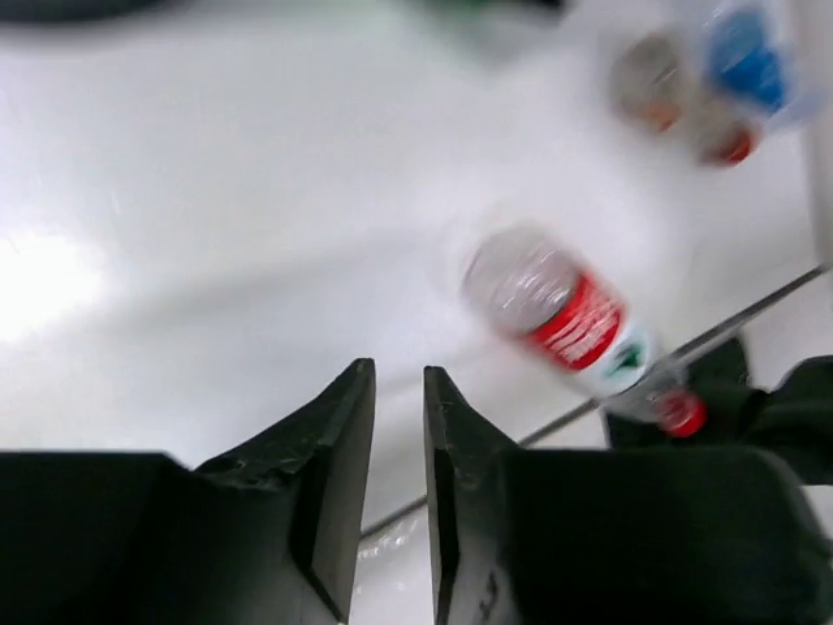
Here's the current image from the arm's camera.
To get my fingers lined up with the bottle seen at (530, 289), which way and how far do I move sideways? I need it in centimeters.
right 7 cm
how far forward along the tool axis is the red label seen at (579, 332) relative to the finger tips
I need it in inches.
4 in
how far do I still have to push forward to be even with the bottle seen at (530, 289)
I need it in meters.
0.13 m
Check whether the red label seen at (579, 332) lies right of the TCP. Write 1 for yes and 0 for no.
1
